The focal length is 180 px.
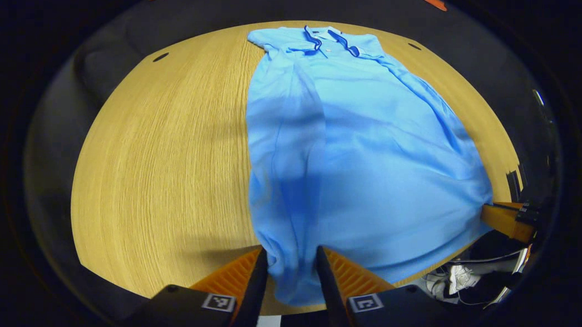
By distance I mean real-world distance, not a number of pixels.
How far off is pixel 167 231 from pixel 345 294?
6.76 inches

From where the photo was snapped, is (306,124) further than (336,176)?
Yes

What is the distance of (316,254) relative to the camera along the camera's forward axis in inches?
4.88

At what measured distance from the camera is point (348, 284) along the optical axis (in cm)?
7.7

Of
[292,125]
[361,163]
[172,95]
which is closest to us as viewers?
[361,163]

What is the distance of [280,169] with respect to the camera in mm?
157

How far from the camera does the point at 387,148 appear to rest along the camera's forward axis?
0.165 metres

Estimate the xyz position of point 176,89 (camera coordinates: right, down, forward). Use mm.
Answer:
(-196, -151, 235)

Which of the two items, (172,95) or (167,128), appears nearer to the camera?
(167,128)

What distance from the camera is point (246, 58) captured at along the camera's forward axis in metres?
0.267

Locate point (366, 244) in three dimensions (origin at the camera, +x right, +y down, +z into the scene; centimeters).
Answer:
(6.5, 7.7, 12.8)

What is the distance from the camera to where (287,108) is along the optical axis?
190mm

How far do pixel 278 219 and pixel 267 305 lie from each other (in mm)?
97

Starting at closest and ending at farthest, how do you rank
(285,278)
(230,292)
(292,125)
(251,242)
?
(230,292) < (285,278) < (251,242) < (292,125)

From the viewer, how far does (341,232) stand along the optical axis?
0.133 meters

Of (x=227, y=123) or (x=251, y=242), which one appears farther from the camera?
(x=227, y=123)

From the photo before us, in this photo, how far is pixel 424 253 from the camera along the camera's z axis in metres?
0.117

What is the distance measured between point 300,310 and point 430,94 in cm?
37.5

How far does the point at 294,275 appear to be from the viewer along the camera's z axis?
0.380 ft

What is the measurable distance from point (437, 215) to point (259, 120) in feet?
0.742

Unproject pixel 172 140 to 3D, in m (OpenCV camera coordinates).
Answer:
(-0.146, -0.035, 0.184)

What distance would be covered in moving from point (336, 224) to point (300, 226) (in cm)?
3.0

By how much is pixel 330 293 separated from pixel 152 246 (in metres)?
0.182
